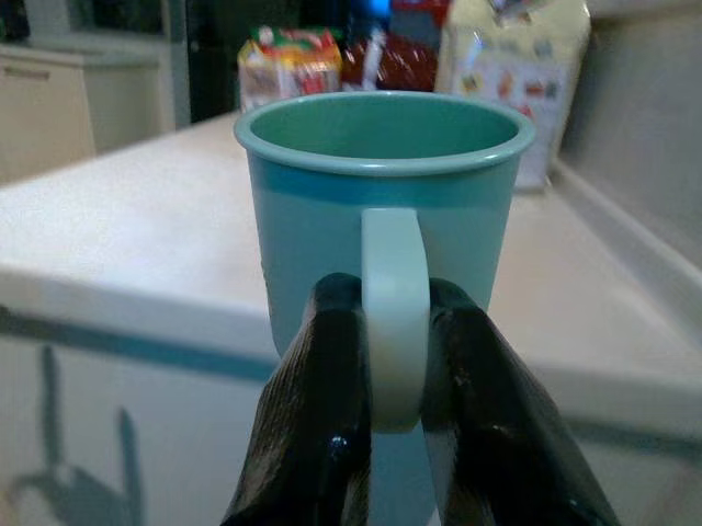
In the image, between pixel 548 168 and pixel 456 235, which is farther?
pixel 548 168

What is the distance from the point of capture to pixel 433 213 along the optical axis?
102 millimetres

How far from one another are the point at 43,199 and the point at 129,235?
0.379ft

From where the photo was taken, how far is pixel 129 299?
0.888 feet

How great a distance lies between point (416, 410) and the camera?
0.079 meters

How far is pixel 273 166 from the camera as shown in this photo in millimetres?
107

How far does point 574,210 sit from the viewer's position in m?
0.477

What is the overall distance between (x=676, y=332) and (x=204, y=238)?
33.1 centimetres

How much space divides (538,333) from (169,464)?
29.7 centimetres

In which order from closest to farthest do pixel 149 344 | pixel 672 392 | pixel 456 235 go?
pixel 456 235 < pixel 672 392 < pixel 149 344

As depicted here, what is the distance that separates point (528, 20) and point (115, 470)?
0.593 metres

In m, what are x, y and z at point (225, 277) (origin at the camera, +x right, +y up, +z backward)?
(-0.083, -0.013, -0.295)

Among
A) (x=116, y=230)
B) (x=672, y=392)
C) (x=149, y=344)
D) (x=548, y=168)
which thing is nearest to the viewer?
(x=672, y=392)

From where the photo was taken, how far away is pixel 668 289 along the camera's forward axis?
0.302 metres

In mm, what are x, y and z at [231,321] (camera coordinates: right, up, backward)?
(-70, -38, -263)

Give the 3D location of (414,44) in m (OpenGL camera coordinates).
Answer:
(0.084, 0.286, -0.590)

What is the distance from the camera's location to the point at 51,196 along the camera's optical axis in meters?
0.398

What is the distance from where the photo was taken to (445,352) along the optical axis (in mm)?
67

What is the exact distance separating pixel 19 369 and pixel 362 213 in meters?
0.356

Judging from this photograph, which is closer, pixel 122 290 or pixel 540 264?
pixel 122 290

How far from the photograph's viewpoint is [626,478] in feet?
0.897

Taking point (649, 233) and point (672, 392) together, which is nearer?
point (672, 392)

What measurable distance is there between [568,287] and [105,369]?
1.114 feet
